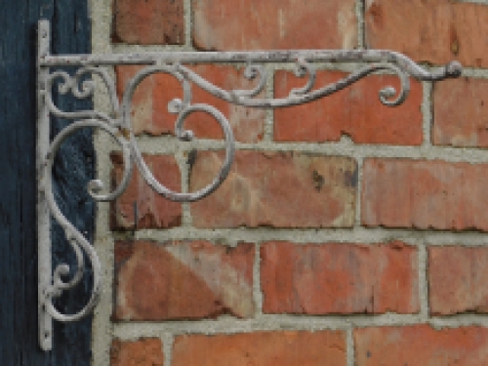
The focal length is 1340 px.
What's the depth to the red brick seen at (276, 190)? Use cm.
approx. 190.8 cm
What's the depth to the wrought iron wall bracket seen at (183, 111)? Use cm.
approx. 166.3 cm
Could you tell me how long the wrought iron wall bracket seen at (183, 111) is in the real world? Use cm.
approx. 55.4 cm
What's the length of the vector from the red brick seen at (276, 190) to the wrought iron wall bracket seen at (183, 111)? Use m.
approx. 0.290 m
